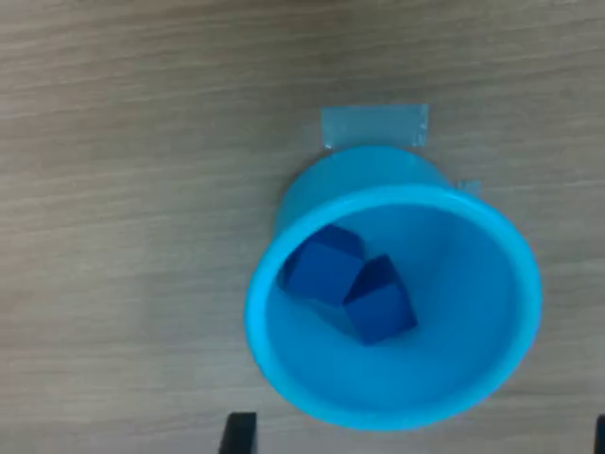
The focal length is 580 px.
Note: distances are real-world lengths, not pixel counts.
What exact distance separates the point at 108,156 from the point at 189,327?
0.092 metres

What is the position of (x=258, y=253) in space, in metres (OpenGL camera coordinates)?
(-0.020, -0.012, -0.267)

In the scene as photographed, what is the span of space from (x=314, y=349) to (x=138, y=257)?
3.63 inches

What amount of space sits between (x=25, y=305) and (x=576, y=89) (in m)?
0.262

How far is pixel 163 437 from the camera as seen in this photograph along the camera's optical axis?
0.316 m

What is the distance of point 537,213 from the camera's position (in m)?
0.261

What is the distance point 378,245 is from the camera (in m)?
0.260

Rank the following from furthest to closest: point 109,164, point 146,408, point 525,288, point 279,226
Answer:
point 146,408, point 109,164, point 279,226, point 525,288

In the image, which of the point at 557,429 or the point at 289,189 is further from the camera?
the point at 557,429

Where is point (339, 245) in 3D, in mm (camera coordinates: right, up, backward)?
(16, -7, -241)

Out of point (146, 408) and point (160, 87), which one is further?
point (146, 408)

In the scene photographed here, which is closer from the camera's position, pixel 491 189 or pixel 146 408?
pixel 491 189

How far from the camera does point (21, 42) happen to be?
0.225 meters

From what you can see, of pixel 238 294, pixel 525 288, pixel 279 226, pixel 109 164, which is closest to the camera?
pixel 525 288

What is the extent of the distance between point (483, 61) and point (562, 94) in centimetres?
3.7

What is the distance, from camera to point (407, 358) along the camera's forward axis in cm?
24.4

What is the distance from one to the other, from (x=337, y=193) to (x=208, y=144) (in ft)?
0.248

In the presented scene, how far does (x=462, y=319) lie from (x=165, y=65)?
6.14 inches

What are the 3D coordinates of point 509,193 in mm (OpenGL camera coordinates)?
(92, 16, -257)

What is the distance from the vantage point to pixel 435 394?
0.222 meters

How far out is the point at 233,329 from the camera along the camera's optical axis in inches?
11.25

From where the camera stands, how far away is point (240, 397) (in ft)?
1.000

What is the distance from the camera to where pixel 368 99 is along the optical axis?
237 millimetres
